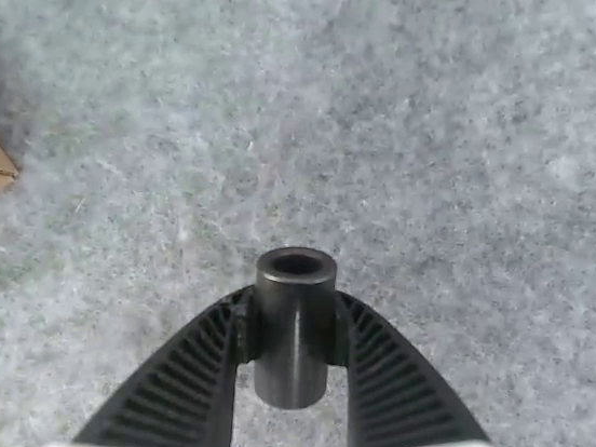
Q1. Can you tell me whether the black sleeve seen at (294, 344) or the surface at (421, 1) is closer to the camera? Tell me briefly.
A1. The closer one is the black sleeve seen at (294, 344).

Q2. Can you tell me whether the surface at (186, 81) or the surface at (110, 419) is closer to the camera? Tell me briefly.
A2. The closer one is the surface at (110, 419).

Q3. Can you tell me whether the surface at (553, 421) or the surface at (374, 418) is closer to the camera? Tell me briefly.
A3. The closer one is the surface at (374, 418).

